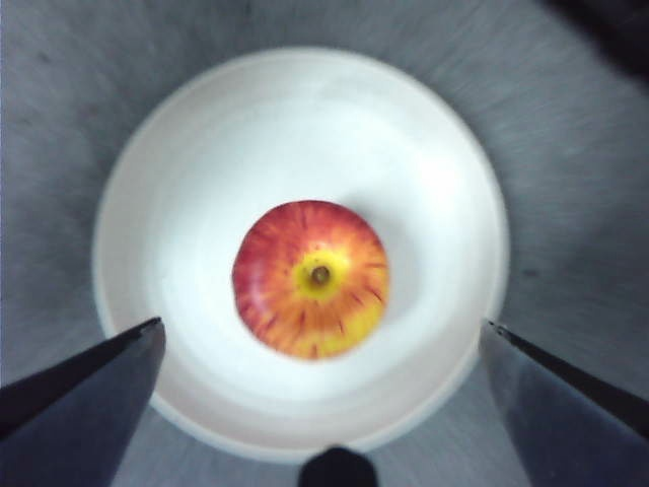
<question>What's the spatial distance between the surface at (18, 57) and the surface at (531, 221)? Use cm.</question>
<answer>They're about 30.5 cm apart.</answer>
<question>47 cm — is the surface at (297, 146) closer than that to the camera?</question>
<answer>yes</answer>
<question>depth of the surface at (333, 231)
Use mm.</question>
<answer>Looks like 181 mm.</answer>
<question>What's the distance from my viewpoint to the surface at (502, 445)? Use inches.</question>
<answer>Somewhere near 9.3 in.</answer>
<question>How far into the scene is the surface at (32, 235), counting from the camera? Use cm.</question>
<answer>Somewhere near 25.3 cm.</answer>
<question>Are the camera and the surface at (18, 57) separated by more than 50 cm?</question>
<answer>no</answer>
